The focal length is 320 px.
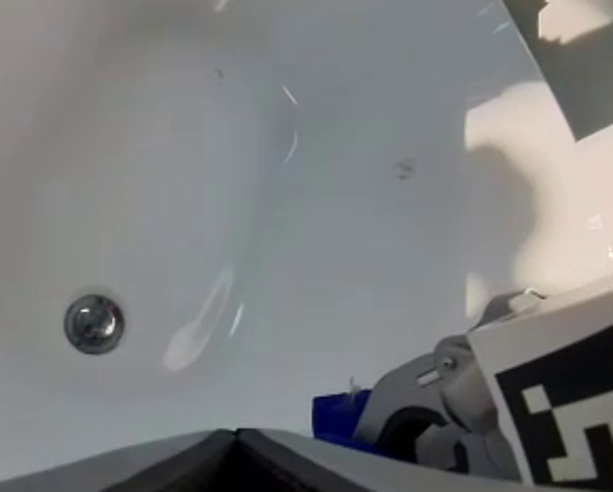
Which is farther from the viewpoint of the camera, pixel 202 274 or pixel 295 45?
pixel 295 45

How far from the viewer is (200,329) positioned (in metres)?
0.39

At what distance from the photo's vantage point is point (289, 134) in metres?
0.62

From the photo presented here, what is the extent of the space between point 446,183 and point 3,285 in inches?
21.17

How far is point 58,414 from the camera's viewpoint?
0.784 feet

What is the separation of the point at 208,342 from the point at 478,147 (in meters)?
0.43

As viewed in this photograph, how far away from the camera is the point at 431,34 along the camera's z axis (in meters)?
0.52

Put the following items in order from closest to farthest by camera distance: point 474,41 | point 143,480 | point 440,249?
point 143,480
point 440,249
point 474,41

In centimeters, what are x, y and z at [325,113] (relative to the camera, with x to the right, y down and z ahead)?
(4.2, -25.4, 60.5)

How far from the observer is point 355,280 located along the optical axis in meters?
0.40

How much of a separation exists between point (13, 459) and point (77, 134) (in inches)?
16.34

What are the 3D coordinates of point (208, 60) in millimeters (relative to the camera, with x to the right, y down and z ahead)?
(-185, -388, 596)

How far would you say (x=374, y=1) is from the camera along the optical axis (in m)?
0.55

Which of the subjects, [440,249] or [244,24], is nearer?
[440,249]

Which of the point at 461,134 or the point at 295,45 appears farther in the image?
the point at 295,45

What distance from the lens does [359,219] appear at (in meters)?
0.45

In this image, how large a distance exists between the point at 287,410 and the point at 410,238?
0.831 feet

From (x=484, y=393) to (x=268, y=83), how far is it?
67.9cm

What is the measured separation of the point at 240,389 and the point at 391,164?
37.6 centimetres

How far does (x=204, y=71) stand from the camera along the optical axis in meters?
0.58

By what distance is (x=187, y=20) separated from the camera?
556mm

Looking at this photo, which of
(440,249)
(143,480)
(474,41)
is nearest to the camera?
(143,480)

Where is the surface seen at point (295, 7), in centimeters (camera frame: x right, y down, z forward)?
(-0.2, -47.4, 57.1)
